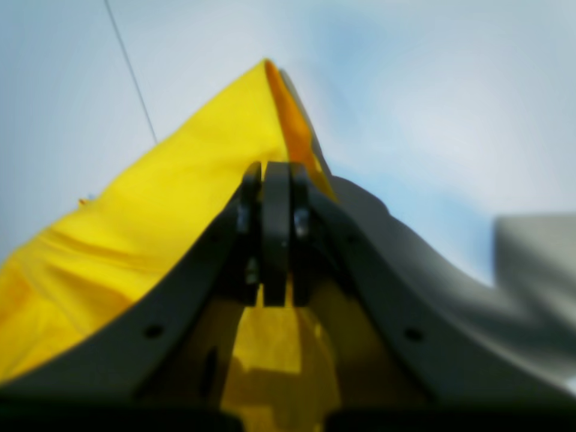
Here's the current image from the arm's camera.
deeper of the point at (479, 330) and the point at (109, 105) ... the point at (109, 105)
the point at (325, 84) observed depth ... 12.6 centimeters
the point at (286, 80)–the point at (475, 411) distance ... 12.6 centimeters
